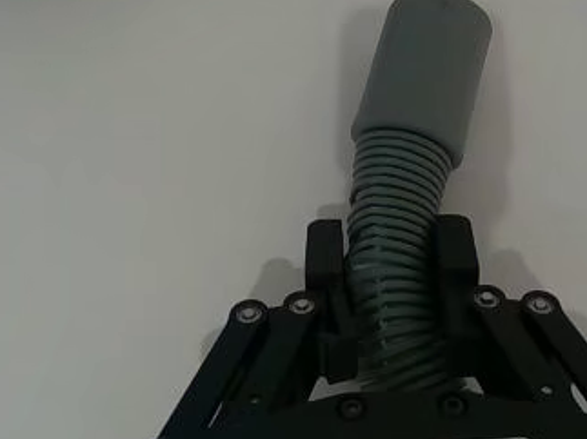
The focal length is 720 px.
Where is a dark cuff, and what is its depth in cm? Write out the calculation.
Location: (424, 69)
Endpoints: (375, 57), (476, 87)
Apparent size = sqrt((476 - 375)^2 + (87 - 57)^2) = 105 px
True size ≈ 2.7 cm
Distance from the camera = focal length * true size / apparent size = 720 * 2.7 / 105 = 18.5 cm
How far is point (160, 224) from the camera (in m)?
0.190
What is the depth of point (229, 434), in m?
0.112
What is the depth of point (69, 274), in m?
0.187
